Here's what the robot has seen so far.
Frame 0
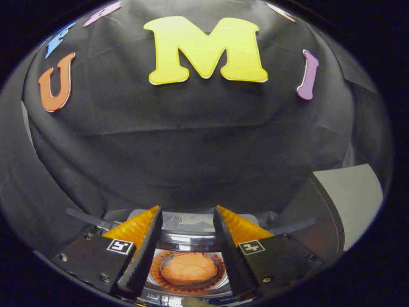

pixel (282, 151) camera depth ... 58.2 centimeters
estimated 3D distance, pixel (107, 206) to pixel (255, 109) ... 117.8 centimeters
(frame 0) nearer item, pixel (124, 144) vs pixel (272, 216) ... pixel (124, 144)
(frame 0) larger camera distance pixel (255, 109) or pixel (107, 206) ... pixel (107, 206)
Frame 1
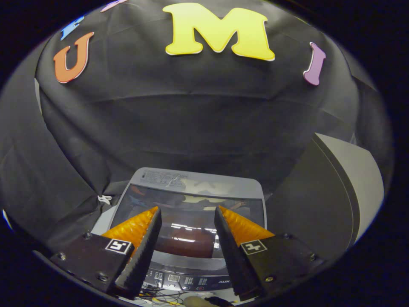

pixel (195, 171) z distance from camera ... 80.5 centimeters
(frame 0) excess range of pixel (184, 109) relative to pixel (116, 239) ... 35.3 centimeters
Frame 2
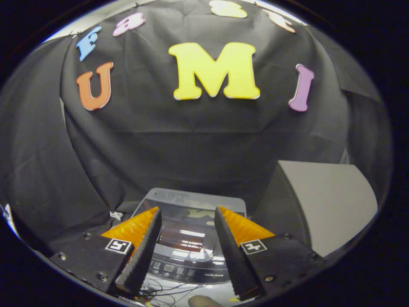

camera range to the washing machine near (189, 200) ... 42.7 centimeters
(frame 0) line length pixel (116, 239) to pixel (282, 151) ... 68.4 centimeters
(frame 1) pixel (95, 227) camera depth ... 72.7 centimeters
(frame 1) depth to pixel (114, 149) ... 66.1 centimeters
